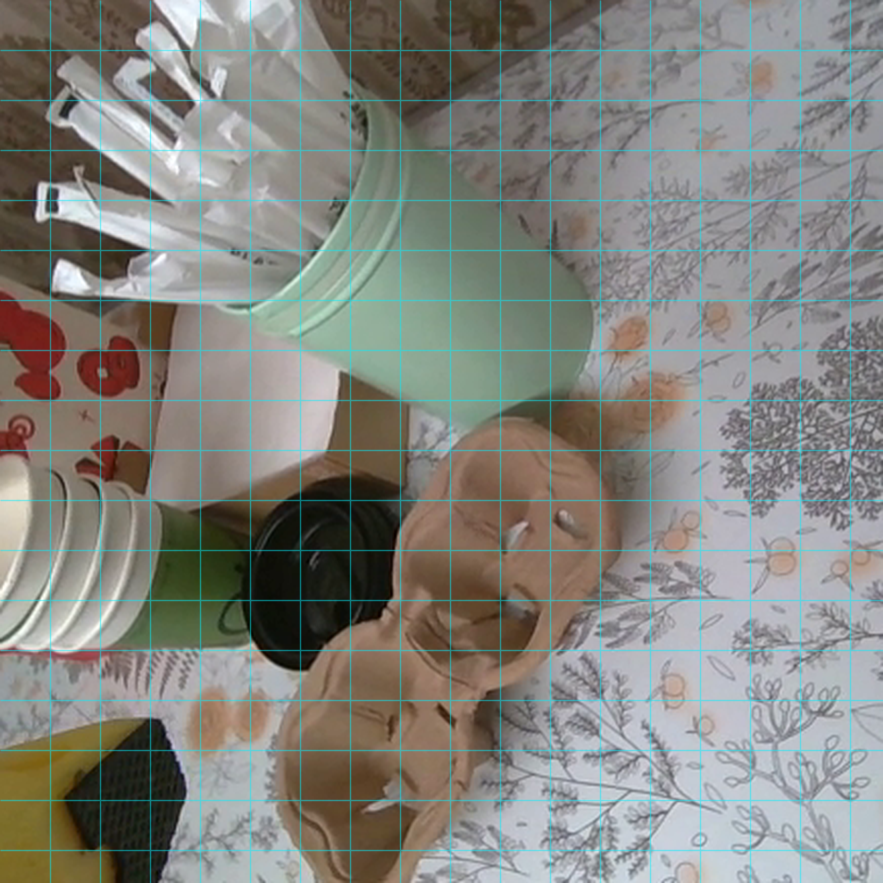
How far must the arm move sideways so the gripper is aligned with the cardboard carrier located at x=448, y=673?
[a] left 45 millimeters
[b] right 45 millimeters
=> a
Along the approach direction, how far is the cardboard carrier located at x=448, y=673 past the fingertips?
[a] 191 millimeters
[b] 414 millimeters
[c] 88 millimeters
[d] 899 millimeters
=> a
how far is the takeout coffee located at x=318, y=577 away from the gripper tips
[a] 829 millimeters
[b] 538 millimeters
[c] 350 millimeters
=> c
